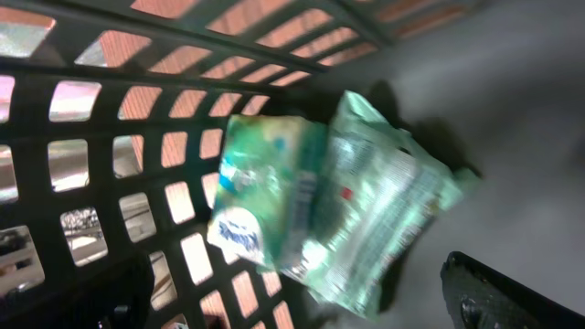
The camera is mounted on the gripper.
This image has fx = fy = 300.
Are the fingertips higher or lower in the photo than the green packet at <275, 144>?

lower

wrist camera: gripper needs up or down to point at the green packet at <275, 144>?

up

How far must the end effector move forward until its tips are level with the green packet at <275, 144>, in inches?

2.4

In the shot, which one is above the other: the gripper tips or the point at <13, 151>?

the point at <13, 151>

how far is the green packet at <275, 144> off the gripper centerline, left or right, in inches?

left by 0.3

